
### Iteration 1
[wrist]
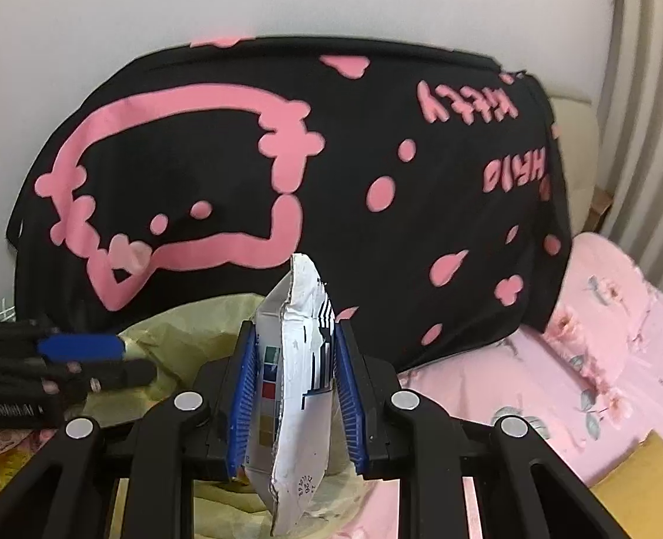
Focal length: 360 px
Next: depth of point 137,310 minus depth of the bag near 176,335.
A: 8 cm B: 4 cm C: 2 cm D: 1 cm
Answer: A

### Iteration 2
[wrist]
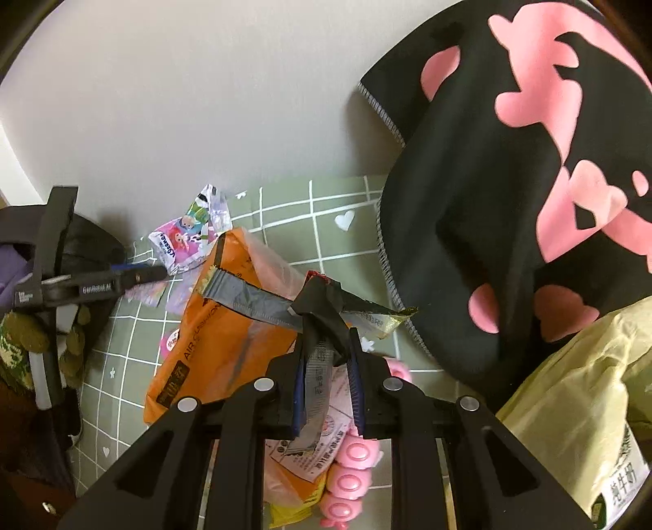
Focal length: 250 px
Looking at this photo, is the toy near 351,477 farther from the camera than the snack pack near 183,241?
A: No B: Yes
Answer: A
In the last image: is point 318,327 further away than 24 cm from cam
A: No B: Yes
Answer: A
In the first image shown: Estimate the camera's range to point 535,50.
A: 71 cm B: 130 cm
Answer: A

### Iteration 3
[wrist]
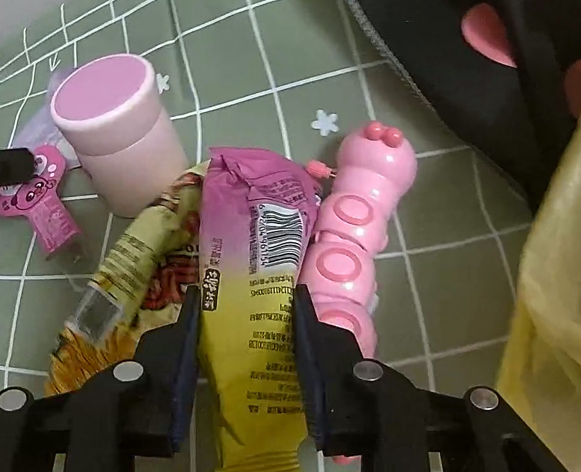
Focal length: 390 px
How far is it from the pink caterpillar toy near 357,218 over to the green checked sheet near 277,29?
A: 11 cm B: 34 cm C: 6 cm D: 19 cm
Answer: A
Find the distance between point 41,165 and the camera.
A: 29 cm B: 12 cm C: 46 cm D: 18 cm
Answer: D
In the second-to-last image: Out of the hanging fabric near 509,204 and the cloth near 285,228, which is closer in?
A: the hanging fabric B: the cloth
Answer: A
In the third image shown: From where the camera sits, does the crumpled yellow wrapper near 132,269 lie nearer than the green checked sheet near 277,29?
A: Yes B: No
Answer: A

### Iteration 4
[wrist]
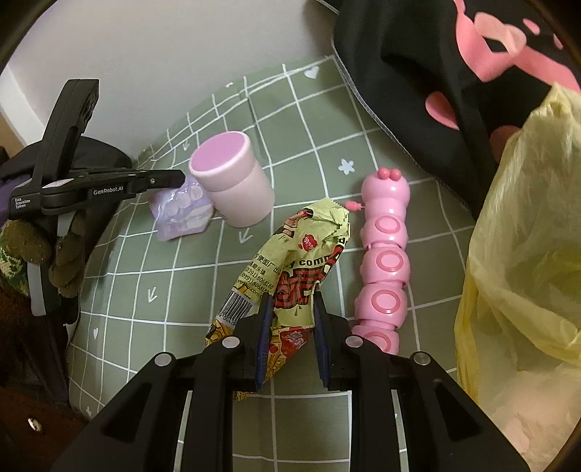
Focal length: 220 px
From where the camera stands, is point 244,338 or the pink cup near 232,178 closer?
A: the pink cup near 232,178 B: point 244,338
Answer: B
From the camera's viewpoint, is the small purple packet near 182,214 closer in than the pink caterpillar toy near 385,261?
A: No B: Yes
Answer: A
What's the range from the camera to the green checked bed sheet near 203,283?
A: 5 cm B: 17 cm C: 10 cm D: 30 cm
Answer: B
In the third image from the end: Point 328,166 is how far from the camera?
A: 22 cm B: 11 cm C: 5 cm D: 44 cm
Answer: A
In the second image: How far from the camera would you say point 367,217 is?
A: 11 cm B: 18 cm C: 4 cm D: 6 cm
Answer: B
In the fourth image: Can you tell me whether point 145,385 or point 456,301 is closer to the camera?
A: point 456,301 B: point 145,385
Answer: B
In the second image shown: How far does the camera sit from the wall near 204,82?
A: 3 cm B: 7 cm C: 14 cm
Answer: C
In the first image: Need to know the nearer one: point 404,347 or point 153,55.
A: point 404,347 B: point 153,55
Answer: B
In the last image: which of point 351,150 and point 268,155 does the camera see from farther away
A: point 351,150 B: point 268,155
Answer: B
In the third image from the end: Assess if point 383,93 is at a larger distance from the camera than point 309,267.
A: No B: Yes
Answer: A
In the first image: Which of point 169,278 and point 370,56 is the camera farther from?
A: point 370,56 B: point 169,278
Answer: A
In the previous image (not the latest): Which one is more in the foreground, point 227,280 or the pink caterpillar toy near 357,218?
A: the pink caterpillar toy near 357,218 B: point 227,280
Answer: B
